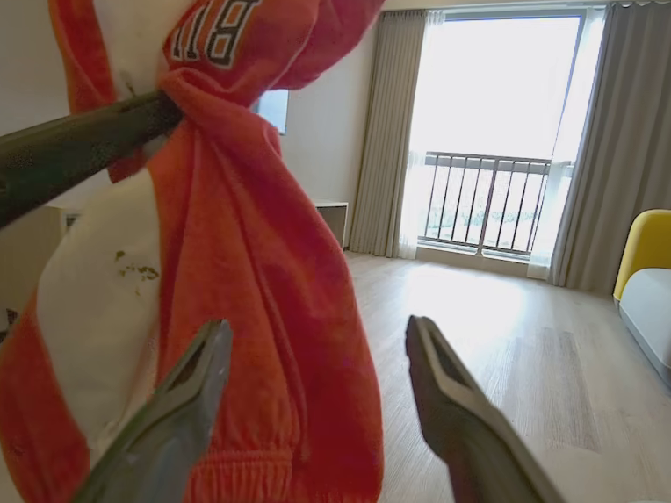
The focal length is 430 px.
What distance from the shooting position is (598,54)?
2.87m

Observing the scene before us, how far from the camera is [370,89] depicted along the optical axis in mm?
3392

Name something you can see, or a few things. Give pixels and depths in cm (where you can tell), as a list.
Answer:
- floor (543, 367): 162.7 cm
- garment (245, 252)

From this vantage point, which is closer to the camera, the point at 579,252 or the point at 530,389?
the point at 530,389

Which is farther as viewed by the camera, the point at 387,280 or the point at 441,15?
the point at 441,15

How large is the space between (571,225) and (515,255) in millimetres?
416

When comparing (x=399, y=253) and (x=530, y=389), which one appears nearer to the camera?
(x=530, y=389)

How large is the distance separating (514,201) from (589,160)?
531 millimetres

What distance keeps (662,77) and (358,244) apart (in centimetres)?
224.2

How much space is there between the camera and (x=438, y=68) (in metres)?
3.35

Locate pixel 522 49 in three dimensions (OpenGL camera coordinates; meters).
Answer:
(1.313, 1.425, -3.124)

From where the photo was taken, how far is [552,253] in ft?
10.11

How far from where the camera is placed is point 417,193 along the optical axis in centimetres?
343.6

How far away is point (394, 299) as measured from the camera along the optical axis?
7.441ft

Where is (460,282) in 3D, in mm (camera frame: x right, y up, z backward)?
(802, -200, -2836)

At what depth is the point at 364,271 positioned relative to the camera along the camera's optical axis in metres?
2.84

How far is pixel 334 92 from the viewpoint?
9.755 feet

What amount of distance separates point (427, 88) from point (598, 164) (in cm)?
129.1
